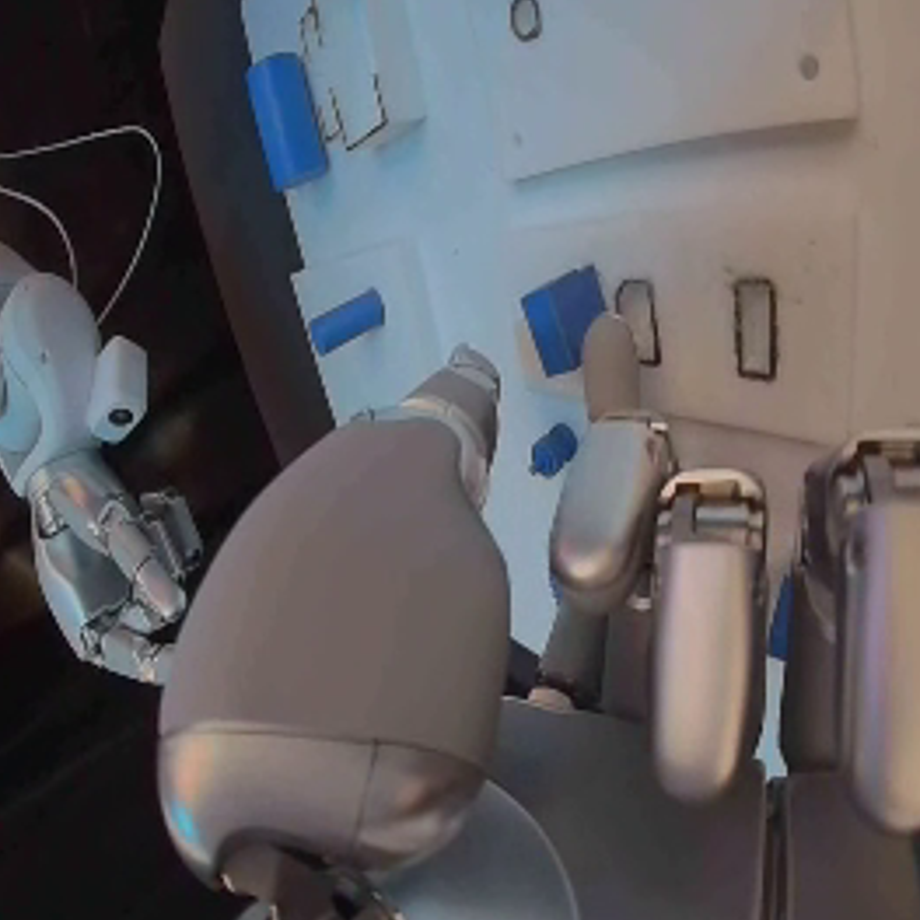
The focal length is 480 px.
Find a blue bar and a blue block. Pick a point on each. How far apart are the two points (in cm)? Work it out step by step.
Blue bar: at (358, 316), depth ≈ 22.7 cm
Blue block: at (561, 309), depth ≈ 14.3 cm
Offset in the image plane ≈ 9.2 cm
Depth offset = 22.7 − 14.3 = 8.4 cm
Straight-line distance = √(offset in the image plane² + depth offset²) = √(9.2² + 8.4²) = 12.5 cm
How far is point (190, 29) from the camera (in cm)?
34.9
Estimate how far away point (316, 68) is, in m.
0.206
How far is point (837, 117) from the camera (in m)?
0.084
